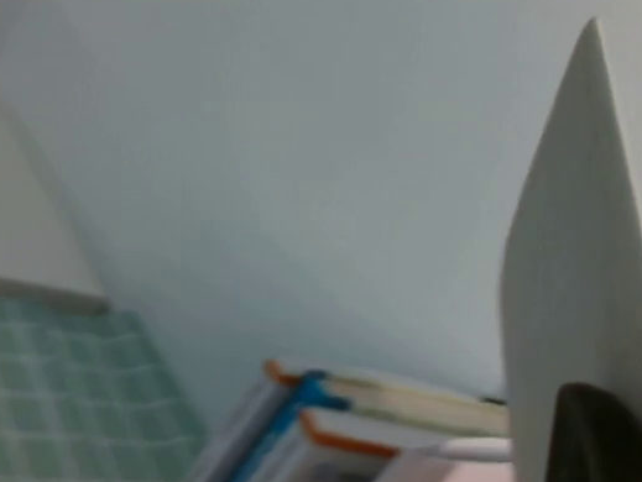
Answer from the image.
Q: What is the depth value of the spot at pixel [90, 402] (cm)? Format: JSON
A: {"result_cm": 66.8}
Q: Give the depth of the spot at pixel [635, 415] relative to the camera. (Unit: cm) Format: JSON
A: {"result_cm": 10.3}
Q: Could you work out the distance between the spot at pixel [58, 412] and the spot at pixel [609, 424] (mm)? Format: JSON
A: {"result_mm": 607}
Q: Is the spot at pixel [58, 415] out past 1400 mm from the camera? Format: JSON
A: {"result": false}
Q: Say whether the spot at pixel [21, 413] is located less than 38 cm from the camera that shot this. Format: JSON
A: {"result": false}
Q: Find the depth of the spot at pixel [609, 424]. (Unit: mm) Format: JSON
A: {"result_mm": 98}
